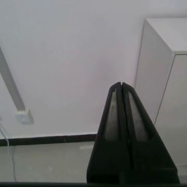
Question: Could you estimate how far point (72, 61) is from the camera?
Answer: I'd say 68.5 cm.

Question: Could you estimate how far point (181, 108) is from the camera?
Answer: I'd say 50.1 cm.

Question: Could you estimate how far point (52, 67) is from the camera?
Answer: I'd say 69.7 cm.

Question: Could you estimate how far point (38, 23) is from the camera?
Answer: I'd say 58.7 cm.

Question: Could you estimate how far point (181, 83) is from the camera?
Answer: I'd say 43.2 cm.

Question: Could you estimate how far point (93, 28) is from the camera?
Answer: I'd say 60.2 cm.

